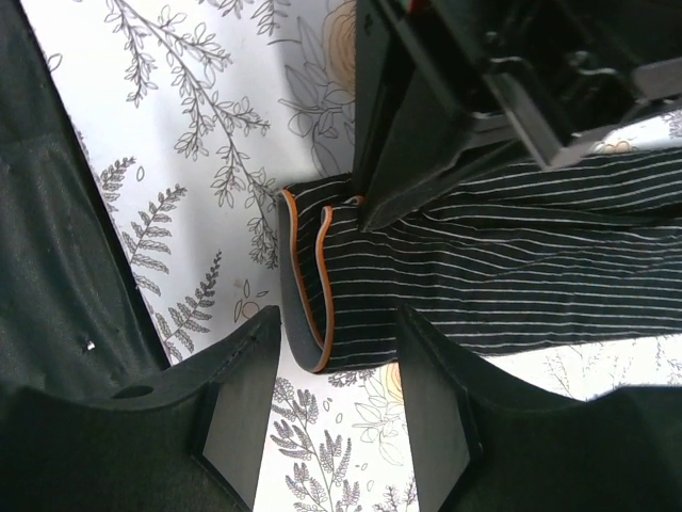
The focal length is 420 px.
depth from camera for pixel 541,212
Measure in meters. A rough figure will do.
0.18 metres.

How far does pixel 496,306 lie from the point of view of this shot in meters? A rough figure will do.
0.19 metres.

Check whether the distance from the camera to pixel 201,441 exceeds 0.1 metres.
No.

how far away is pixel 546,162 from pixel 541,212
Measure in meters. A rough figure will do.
0.11 metres.

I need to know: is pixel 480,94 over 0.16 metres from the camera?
No.

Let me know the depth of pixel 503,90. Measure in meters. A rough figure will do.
0.08 metres.

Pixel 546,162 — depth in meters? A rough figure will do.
0.07 metres.

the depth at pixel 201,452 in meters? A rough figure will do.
0.07 metres.

